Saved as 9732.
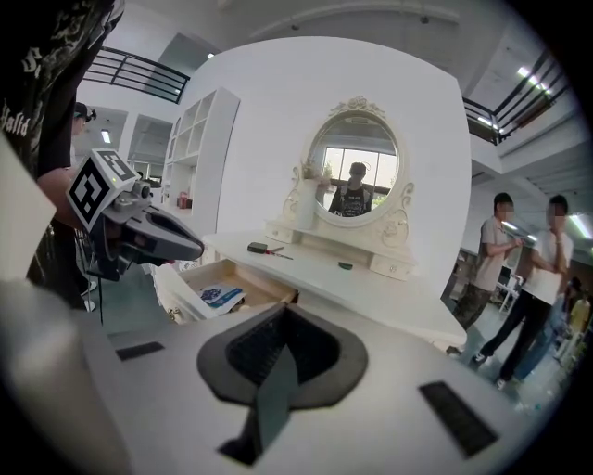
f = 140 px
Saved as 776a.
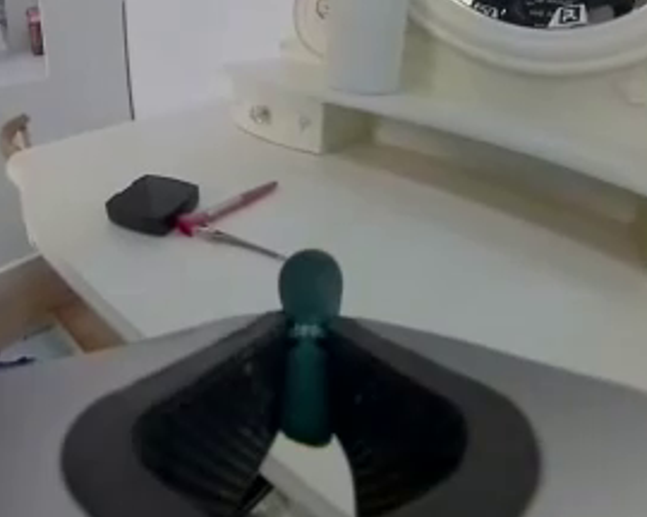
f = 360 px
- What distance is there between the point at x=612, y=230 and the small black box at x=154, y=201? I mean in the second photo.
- 46.8 centimetres
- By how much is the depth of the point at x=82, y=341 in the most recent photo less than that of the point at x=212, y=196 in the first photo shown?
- 76.1 centimetres
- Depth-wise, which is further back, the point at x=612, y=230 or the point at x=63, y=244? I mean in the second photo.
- The point at x=612, y=230
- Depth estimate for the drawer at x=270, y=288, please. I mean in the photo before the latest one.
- 49.5 centimetres
